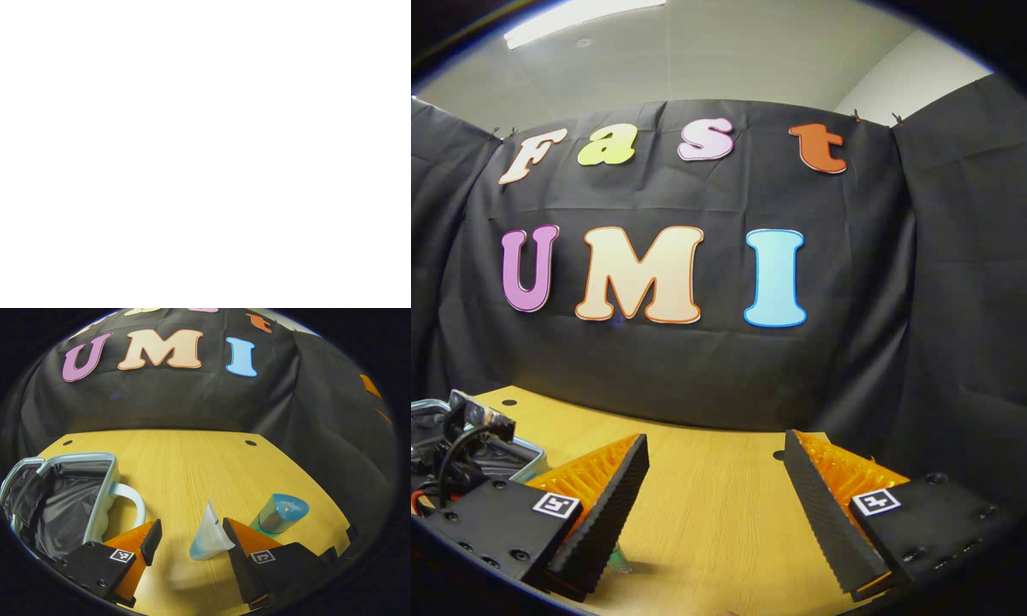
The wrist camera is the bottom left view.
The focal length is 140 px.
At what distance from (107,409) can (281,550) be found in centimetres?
72.9

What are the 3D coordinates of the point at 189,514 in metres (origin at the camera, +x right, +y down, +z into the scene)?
(-0.029, 0.111, 0.235)

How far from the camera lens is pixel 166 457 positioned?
1.315 ft

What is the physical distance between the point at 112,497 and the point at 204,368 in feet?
2.007

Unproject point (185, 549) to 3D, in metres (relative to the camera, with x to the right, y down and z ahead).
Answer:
(-0.029, 0.155, 0.171)

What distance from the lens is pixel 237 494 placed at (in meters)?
0.303

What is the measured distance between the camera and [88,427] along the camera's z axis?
1.609 feet

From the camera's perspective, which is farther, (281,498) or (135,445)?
(135,445)

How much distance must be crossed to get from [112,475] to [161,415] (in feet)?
1.487

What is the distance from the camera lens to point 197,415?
0.604 m

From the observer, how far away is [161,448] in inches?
17.65

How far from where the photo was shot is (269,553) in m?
0.064

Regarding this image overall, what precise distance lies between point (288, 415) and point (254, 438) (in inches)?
12.52

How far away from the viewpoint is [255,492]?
31.3cm

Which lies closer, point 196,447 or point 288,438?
point 196,447

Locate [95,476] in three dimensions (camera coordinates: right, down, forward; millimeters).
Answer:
(-247, 36, 234)

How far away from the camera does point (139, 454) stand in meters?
0.397

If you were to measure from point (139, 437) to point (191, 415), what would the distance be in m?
0.264

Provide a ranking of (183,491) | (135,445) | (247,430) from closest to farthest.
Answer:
(183,491) → (135,445) → (247,430)

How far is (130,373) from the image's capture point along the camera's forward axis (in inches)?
15.24

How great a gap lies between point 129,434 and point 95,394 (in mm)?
296

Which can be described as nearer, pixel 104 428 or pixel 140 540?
pixel 140 540

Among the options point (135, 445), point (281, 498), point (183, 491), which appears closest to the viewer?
point (281, 498)
